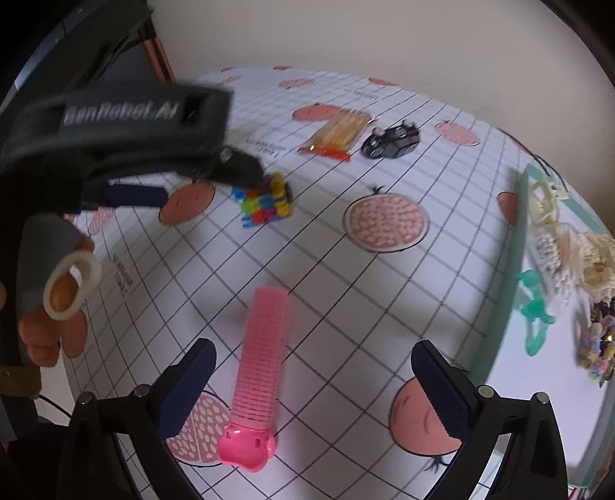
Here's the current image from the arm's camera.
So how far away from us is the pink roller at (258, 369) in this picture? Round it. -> 12 cm
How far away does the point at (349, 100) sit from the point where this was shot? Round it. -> 30 cm
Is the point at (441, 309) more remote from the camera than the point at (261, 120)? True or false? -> False
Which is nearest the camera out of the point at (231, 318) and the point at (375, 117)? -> The point at (231, 318)
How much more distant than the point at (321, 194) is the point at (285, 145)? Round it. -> 4 cm
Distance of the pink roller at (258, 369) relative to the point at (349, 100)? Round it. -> 38 cm
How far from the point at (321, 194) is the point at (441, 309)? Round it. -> 13 cm
